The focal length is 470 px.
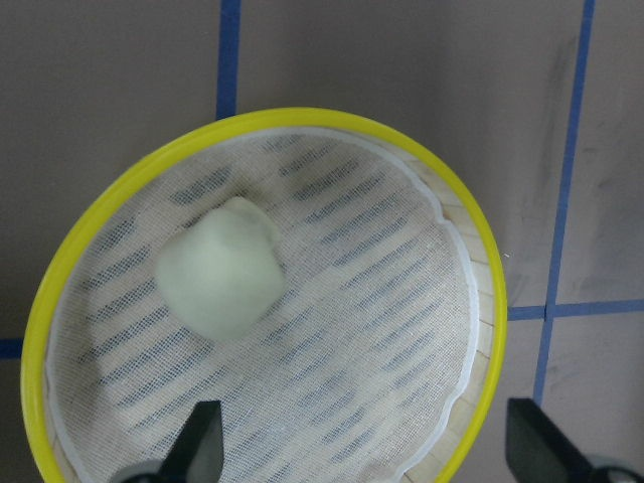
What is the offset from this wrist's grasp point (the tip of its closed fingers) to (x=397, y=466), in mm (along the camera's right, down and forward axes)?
(30, 74, 112)

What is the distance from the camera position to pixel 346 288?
0.259 meters

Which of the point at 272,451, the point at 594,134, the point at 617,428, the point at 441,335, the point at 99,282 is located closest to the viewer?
the point at 99,282

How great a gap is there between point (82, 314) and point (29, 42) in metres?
0.121

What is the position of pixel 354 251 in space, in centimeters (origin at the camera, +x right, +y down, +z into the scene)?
(1.6, 0.6, 25.8)

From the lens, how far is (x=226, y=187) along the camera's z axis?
22.7cm

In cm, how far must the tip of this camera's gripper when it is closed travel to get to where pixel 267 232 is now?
10.5

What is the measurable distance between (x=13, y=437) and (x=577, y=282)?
368mm

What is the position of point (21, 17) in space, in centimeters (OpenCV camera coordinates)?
(-13.2, -9.6, 20.0)

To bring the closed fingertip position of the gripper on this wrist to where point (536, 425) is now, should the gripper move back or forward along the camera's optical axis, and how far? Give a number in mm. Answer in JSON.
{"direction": "back", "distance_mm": 34}

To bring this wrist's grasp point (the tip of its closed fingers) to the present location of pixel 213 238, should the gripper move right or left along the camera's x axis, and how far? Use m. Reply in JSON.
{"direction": "left", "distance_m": 0.064}

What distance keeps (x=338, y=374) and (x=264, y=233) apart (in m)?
0.093

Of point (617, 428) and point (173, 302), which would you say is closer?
point (173, 302)

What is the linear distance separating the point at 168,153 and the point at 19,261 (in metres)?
0.094

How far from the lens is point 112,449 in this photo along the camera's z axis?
22.1 centimetres

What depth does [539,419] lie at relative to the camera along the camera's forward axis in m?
0.129

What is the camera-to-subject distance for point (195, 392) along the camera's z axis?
234 millimetres

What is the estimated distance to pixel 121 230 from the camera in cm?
21.0

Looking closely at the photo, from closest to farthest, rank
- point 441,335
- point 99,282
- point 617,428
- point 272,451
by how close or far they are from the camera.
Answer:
point 99,282, point 272,451, point 441,335, point 617,428

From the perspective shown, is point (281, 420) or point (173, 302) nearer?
point (173, 302)

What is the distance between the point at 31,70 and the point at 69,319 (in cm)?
11.1

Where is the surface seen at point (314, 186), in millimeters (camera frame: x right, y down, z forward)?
(-6, -28, 243)

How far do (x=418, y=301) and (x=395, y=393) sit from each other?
57 mm

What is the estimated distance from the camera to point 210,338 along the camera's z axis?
0.751 feet

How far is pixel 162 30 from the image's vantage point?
22.1cm

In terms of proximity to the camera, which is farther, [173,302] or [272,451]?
[272,451]

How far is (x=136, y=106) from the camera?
222mm
